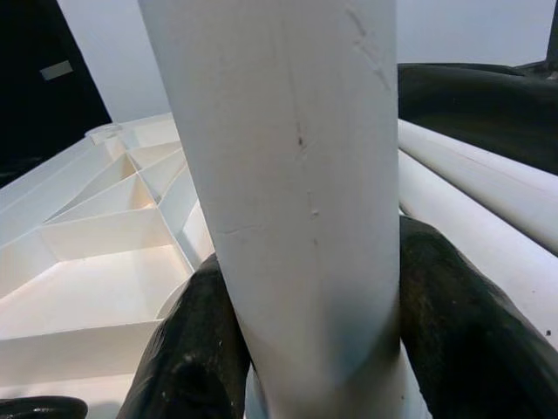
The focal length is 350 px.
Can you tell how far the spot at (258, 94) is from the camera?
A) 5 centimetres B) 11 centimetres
A) 5 centimetres
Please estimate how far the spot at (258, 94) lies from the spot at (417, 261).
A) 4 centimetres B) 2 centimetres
A) 4 centimetres
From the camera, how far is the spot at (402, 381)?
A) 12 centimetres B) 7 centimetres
B) 7 centimetres
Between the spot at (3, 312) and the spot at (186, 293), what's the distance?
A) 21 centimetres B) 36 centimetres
A) 21 centimetres
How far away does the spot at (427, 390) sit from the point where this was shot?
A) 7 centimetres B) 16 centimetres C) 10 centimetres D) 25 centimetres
A) 7 centimetres
